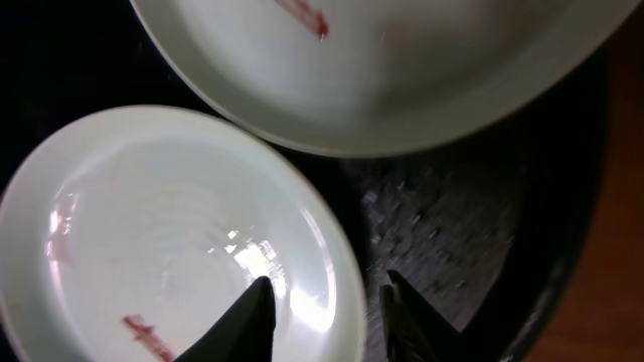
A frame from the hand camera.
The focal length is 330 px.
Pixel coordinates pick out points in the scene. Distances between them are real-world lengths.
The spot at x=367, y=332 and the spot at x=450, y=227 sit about 6.6 cm from each other.
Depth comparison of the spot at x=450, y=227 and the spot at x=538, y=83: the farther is the spot at x=450, y=227.
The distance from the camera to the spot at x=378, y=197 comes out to 14.7 cm.
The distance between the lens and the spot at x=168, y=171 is 16.1 cm.
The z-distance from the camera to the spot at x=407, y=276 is 15.2 cm.
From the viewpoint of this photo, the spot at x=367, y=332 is 16.0 cm away.
